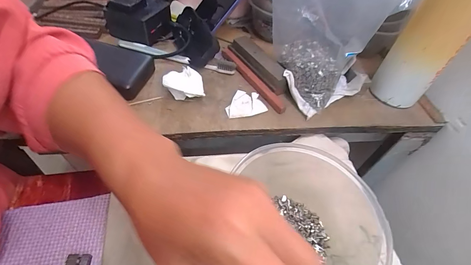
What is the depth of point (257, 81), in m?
0.378
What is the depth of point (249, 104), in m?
0.345
